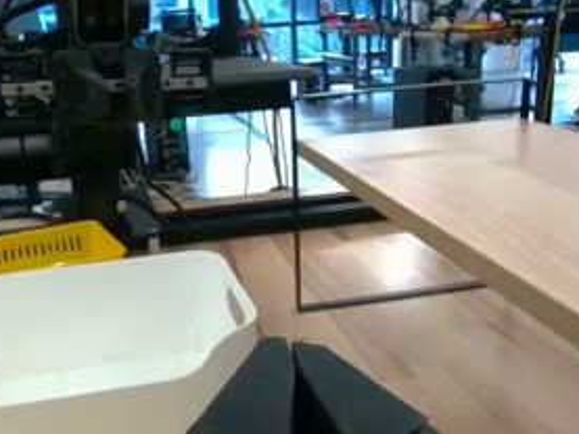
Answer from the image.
I'd like the distance from the camera to point (x=352, y=61).
A. 84.6 in
B. 162.1 in
B.

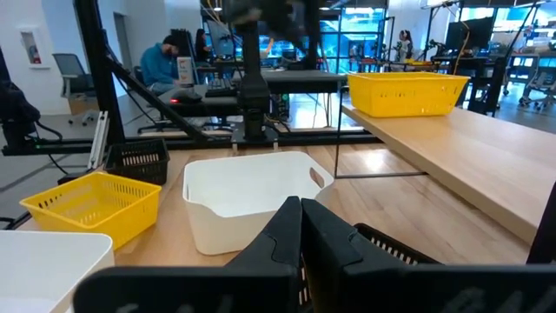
I'd like the distance from the camera to point (x=95, y=141).
A. 37.3 in
B. 25.2 in
B.

